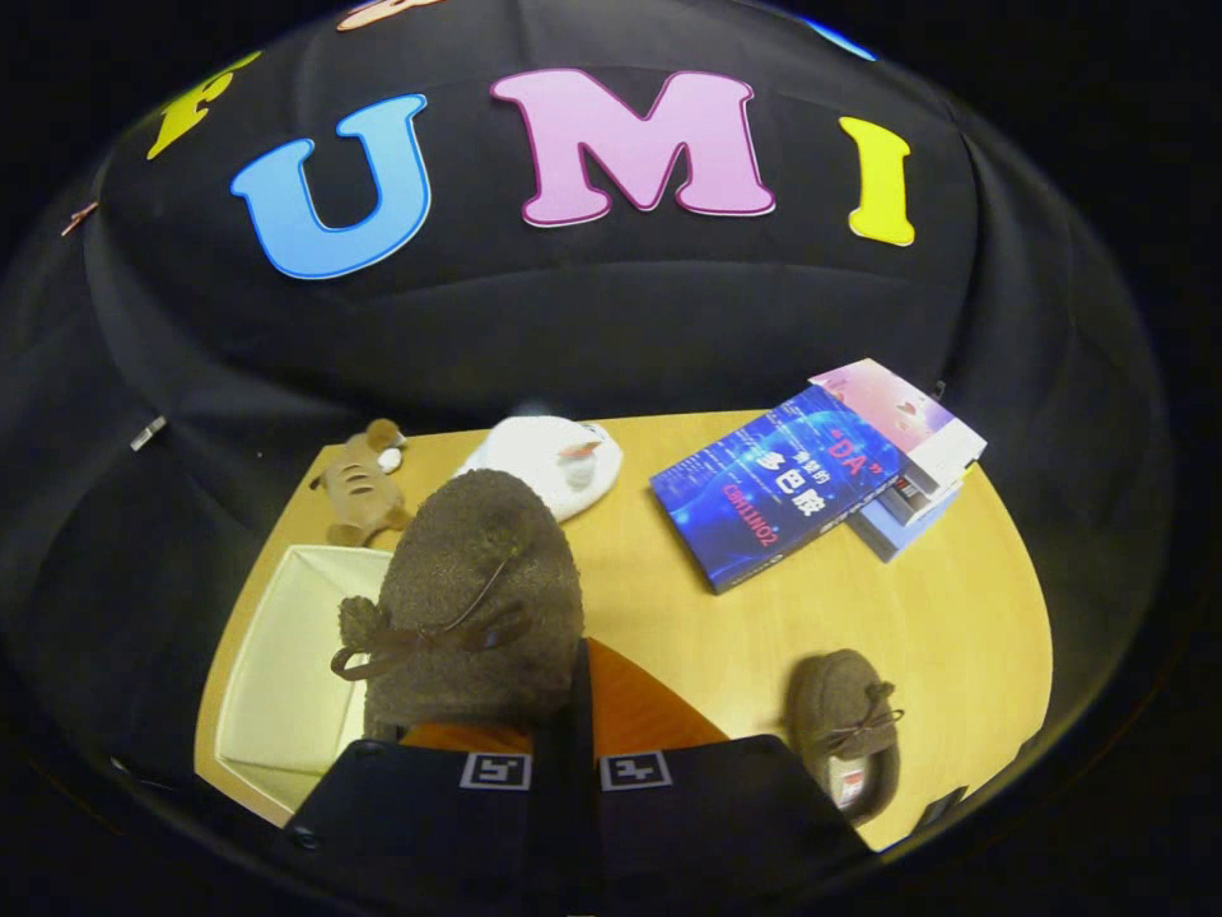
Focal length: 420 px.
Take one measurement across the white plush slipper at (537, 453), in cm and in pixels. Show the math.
Real size ≈ 15.5 cm
Edges: (489, 431), (610, 488)
Apparent size = sqrt((610 - 489)^2 + (488 - 431)^2) = 134 px
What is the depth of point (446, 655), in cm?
10.7
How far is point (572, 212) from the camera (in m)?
0.450
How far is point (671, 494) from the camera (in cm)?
45.7
